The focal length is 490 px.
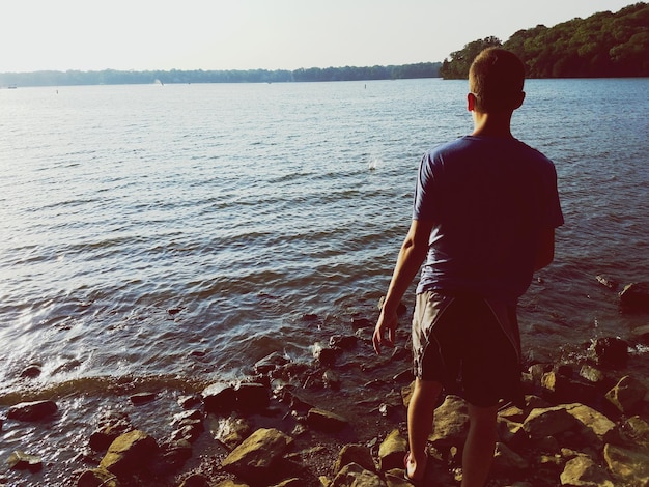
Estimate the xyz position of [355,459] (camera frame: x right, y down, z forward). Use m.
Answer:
(0.33, 2.31, 5.27)

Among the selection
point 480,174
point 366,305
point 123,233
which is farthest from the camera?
point 123,233

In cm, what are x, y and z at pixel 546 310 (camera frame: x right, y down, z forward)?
(434, 130, 960)

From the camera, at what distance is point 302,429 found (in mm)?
6316

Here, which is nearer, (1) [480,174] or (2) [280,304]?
(1) [480,174]

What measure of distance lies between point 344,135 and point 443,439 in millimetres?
34698

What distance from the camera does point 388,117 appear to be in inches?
2032

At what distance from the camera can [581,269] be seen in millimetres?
11539

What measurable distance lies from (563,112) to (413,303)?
145ft

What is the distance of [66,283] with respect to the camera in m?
11.6

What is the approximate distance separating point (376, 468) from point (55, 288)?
30.1 ft

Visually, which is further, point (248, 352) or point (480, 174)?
point (248, 352)

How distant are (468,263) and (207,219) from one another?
46.3 ft

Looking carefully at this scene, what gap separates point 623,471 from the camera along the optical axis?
4.91 metres

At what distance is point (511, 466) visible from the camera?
4.95 metres

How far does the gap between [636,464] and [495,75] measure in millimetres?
4309

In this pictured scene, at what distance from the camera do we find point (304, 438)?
616 centimetres

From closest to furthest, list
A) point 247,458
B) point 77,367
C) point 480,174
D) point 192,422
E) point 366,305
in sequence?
point 480,174, point 247,458, point 192,422, point 77,367, point 366,305

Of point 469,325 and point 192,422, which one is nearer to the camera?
point 469,325

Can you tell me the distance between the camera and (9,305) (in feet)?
34.7

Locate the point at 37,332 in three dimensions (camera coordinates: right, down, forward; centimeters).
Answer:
(-547, 169, 940)

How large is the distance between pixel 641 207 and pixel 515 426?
1428 centimetres

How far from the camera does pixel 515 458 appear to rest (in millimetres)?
5027
